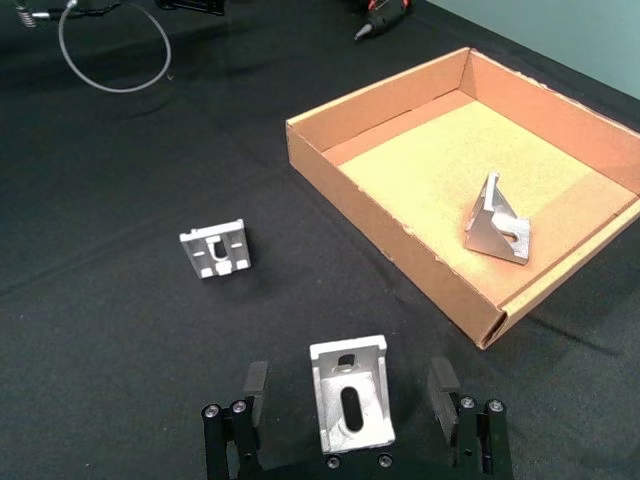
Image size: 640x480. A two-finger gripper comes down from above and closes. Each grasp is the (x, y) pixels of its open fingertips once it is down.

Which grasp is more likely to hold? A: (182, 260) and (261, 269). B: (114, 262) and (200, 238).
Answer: A

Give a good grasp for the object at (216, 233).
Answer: [[189, 306], [249, 223]]

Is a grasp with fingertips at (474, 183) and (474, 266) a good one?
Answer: Yes

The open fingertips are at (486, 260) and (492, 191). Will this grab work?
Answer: Yes

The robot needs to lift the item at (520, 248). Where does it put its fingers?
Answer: [[486, 265], [502, 189]]

